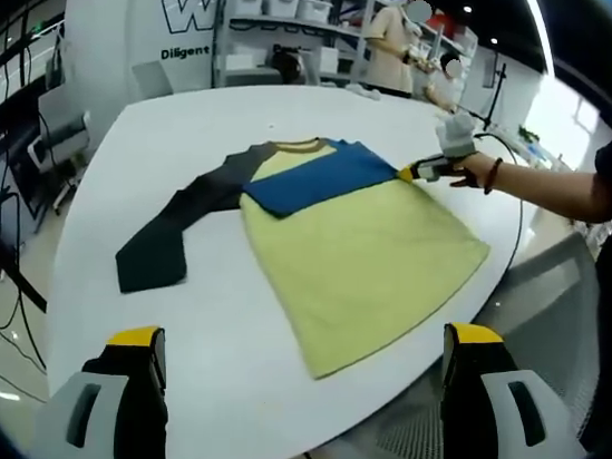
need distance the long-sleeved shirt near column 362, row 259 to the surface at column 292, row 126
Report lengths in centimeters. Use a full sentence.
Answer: The 3D distance between the long-sleeved shirt near column 362, row 259 and the surface at column 292, row 126 comes to 44.8 cm.
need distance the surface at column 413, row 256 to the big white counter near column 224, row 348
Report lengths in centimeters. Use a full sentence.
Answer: The 3D distance between the surface at column 413, row 256 and the big white counter near column 224, row 348 comes to 26.1 cm.
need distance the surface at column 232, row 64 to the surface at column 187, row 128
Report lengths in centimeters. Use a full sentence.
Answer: The 3D distance between the surface at column 232, row 64 and the surface at column 187, row 128 comes to 164.9 cm.
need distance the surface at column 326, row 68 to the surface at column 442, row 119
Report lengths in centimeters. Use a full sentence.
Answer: The 3D distance between the surface at column 326, row 68 and the surface at column 442, row 119 comes to 161.2 cm.
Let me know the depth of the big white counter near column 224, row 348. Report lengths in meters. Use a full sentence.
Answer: The depth of the big white counter near column 224, row 348 is 0.189 m.
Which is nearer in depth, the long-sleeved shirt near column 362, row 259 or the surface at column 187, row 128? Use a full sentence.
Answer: In this photo, of the long-sleeved shirt near column 362, row 259 and the surface at column 187, row 128, the one closer to the camera is the long-sleeved shirt near column 362, row 259.
